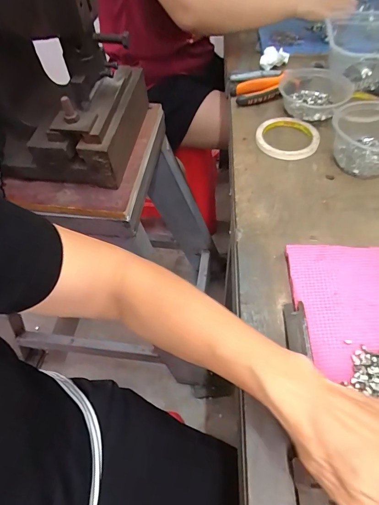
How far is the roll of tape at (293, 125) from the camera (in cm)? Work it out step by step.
Edges: (255, 139), (320, 139)
Physical size ~ 10.4 cm
Apparent size = 320 - 255 = 65 px
Focal length ~ 330 px
Depth = focal length * physical size / apparent size = 330 * 10.4 / 65 = 52.8 cm
